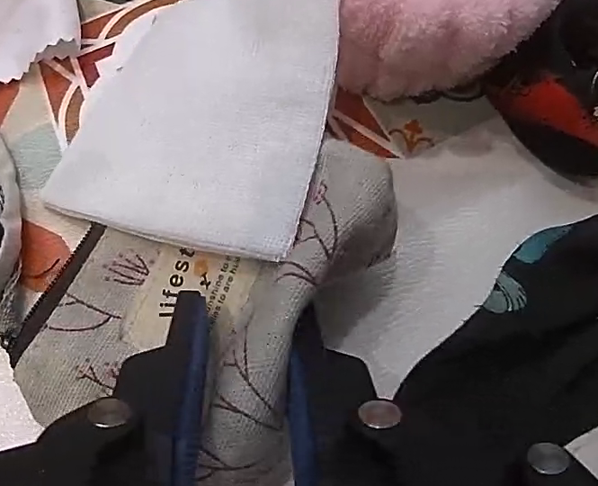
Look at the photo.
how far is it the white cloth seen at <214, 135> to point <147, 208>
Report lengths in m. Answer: 0.024 metres.
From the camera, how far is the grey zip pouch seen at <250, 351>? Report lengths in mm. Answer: 115 millimetres.
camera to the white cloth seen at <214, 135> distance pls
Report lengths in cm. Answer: 13.3 centimetres.
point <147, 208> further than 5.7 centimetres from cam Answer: Yes.
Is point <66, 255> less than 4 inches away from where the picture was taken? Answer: No.
